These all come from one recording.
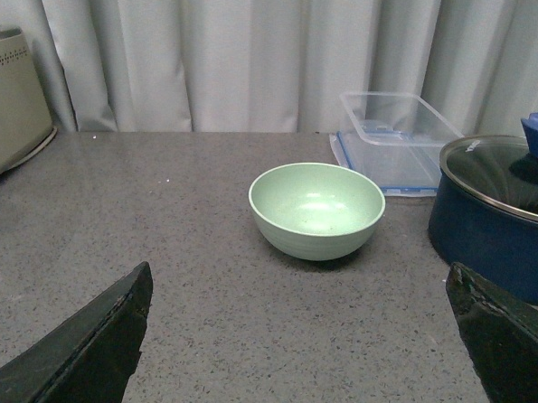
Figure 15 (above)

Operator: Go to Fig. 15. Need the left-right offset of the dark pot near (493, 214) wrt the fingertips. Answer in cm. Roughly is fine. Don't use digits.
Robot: right: nineteen centimetres
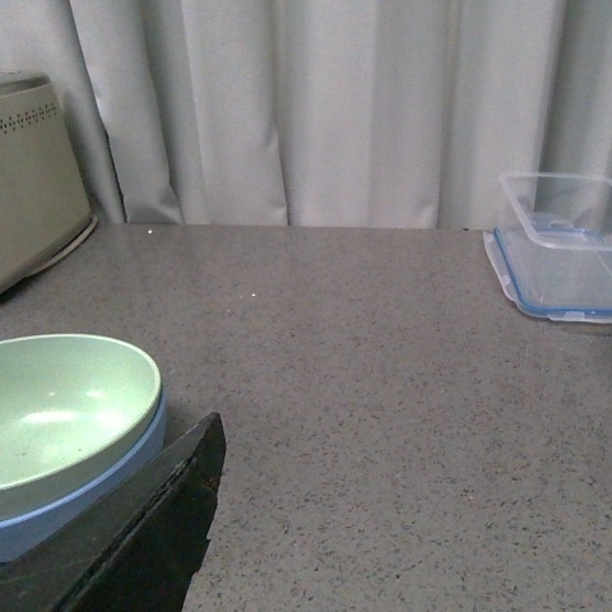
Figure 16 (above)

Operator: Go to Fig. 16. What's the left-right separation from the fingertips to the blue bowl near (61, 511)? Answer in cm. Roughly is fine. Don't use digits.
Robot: left: fifteen centimetres
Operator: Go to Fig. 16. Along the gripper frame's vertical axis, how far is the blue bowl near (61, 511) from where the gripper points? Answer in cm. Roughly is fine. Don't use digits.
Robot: down: twelve centimetres
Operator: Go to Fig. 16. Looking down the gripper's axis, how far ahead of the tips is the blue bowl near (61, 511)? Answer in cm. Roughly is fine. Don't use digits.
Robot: eight centimetres
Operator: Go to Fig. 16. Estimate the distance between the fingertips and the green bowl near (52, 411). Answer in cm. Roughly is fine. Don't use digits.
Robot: thirty-two centimetres
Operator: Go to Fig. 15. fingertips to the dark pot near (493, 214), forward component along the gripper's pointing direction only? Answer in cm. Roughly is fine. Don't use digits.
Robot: seventeen centimetres
